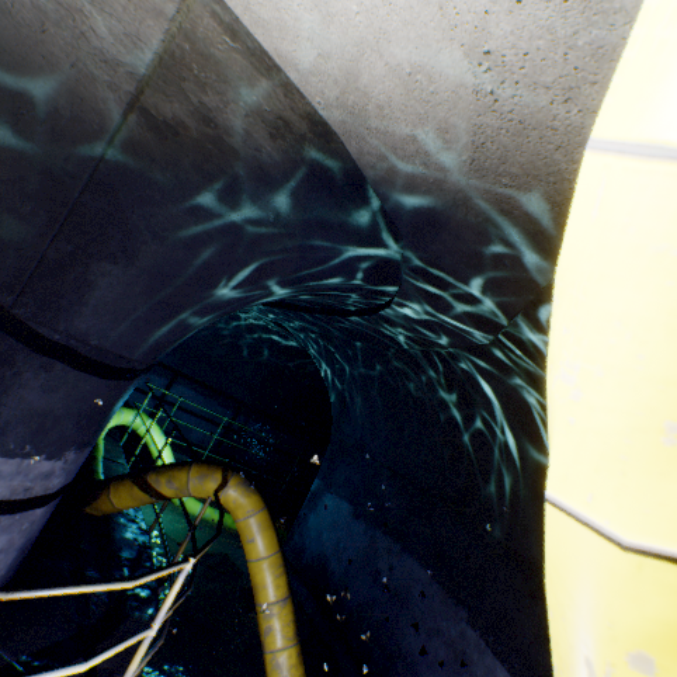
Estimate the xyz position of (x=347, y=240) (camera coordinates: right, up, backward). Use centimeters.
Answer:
(6, 68, -318)

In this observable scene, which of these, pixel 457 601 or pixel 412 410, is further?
pixel 412 410

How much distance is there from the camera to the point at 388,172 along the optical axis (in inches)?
84.9

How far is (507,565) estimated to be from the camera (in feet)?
15.5

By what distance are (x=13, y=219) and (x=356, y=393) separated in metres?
6.49

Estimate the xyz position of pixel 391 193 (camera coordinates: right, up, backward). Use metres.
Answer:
(0.27, 0.74, -2.32)

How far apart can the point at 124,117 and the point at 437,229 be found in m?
1.73

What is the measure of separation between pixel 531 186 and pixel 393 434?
622cm

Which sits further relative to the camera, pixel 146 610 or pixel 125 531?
pixel 125 531

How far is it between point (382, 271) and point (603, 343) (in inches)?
122

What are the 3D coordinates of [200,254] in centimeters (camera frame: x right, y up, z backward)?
(-96, 58, -315)

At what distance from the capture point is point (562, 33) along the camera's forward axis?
1.17 m

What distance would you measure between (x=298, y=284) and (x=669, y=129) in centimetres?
362

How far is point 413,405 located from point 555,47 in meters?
5.99

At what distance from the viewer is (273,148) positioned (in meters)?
2.40

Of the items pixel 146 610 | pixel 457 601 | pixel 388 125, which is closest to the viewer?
pixel 388 125

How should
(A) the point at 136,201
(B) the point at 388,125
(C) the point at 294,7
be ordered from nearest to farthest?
1. (C) the point at 294,7
2. (B) the point at 388,125
3. (A) the point at 136,201

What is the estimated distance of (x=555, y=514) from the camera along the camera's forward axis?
2.22ft

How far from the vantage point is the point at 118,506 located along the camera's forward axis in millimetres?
5201

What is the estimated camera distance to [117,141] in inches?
96.8

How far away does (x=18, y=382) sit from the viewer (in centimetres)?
302

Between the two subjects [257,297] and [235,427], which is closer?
[257,297]

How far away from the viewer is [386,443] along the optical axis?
304 inches
